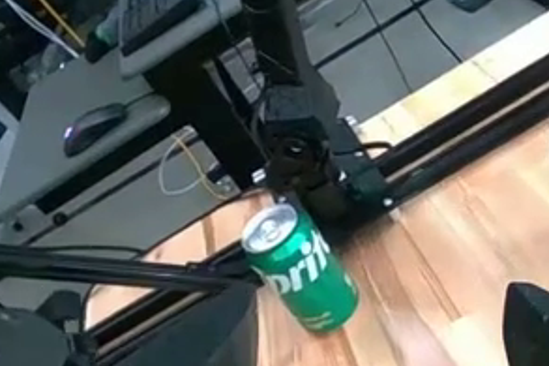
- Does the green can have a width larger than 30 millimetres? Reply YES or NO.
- YES
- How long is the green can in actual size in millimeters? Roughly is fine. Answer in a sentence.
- The overall length of the green can works out to 130 millimetres.
